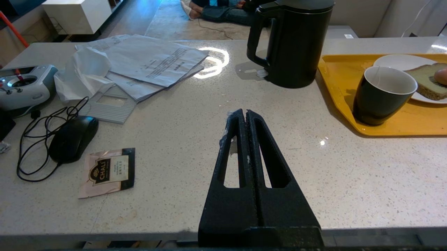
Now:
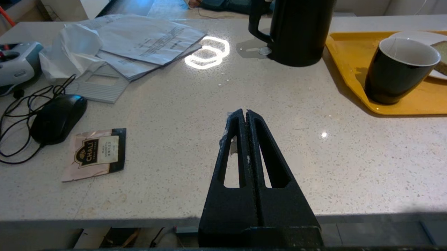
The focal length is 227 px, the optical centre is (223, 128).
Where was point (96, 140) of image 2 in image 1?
[108, 159]
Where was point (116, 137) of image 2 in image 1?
[126, 157]
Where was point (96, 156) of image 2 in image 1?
[109, 174]
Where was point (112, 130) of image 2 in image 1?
[123, 150]
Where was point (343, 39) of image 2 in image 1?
[334, 61]
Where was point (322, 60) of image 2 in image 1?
[314, 81]
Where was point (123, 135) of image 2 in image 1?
[133, 154]
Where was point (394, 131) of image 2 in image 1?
[379, 151]
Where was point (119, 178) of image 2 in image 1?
[129, 195]
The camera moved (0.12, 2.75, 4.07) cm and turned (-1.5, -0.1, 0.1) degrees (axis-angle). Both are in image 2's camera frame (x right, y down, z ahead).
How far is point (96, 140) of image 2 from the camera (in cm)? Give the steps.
In image 1: (108, 159)
Lens distortion: small
With the camera's turn undone = (108, 159) rotated by (1.5, 0.1, -0.1) degrees = (109, 153)
Disparity in x = 109 - 96 = 13 px
Pixels from centre = 109 - 223 = -114 px
Depth = (focal length · move right - pixels from centre · move ahead) / disparity = (227 · 0.12 - (-114) · 4.07) / 13 = (27.24 - (-463.98)) / 13 = 491.22 / 13 = 37.8 cm
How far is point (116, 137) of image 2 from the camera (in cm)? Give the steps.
In image 1: (126, 157)
Lens distortion: small
With the camera's turn undone = (126, 157) rotated by (1.5, 0.1, -0.1) degrees = (127, 151)
Disparity in y = 151 - 137 = 14 px
Pixels from centre = 151 - 128 = 23 px
Depth = (focal length · move down - pixels from centre · move ahead) / disparity = (227 · 2.75 - 23 · 4.07) / 14 = (624.25 - 93.61) / 14 = 530.64 / 14 = 37.9 cm
